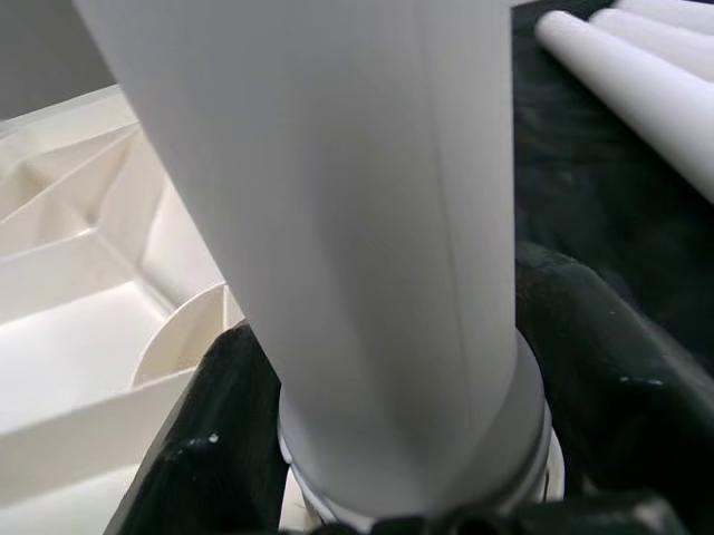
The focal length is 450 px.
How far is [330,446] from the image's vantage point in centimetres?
6.1

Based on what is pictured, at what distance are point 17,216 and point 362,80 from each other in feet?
1.095

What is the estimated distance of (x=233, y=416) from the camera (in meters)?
0.061

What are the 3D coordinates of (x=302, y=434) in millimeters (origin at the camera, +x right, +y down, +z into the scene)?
(-8, 24, 63)

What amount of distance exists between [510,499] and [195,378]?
0.048 meters

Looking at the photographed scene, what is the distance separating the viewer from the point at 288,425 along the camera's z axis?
6.5cm

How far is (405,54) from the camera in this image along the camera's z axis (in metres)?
0.041

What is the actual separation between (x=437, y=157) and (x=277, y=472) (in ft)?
0.169

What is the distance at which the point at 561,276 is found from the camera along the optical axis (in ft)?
0.216

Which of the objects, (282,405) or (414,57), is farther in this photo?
(282,405)

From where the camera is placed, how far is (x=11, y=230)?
0.920ft

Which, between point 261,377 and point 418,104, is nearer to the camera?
point 418,104

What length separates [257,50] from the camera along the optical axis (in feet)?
0.130

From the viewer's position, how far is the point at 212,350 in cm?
7.1

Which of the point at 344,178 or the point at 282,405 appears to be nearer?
the point at 344,178

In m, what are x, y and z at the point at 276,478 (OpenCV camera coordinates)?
(-0.012, 0.032, 0.068)

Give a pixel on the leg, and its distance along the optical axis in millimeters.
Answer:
(336, 223), 48 millimeters
